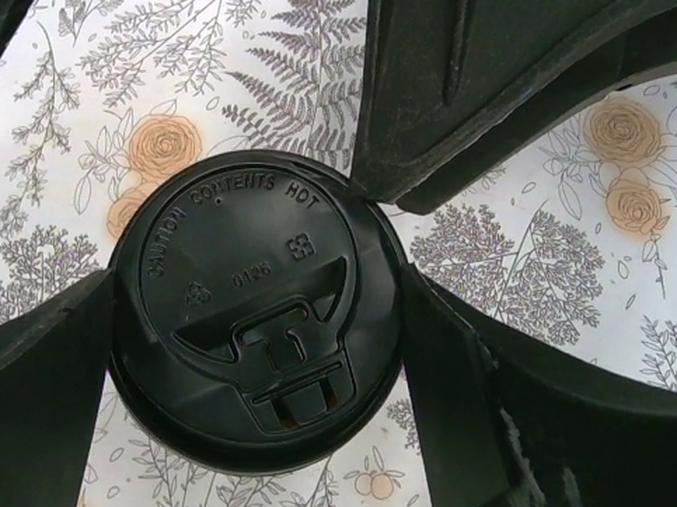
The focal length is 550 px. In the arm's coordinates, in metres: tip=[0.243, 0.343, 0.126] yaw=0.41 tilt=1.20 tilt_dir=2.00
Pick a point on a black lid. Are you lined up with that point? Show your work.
Black lid: at (255, 355)
Spot straight below the gripper: (257, 284)
Error right in the image ≈ 0.001 m
Error up in the image ≈ -0.019 m
Image right, in the arm's axes = (cos(yaw), sin(yaw)) = (cos(0.41), sin(0.41)) = (0.917, 0.399)
Image up, in the arm's axes = (-sin(yaw), cos(yaw)) = (-0.399, 0.917)
Move = error right × image right + error up × image up = 0.001 × (0.917, 0.399) + (-0.019) × (-0.399, 0.917) = (0.008, -0.017) m
Target = tip + move = (0.243, 0.343) + (0.008, -0.017) = (0.251, 0.326) m
Length of the move = √(0.008² + (-0.017)²) = 0.019 m
Lined up (within 0.02 m)? 0.019 < 0.02, so yes
